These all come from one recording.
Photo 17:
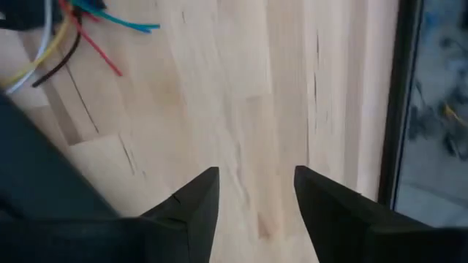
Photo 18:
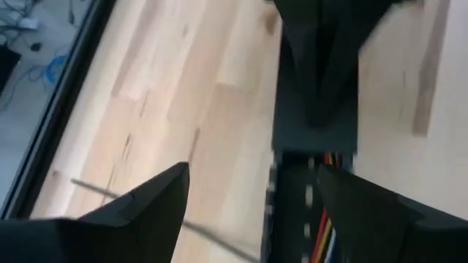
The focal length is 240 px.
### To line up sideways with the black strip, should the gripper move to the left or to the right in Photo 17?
right

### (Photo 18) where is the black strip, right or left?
left

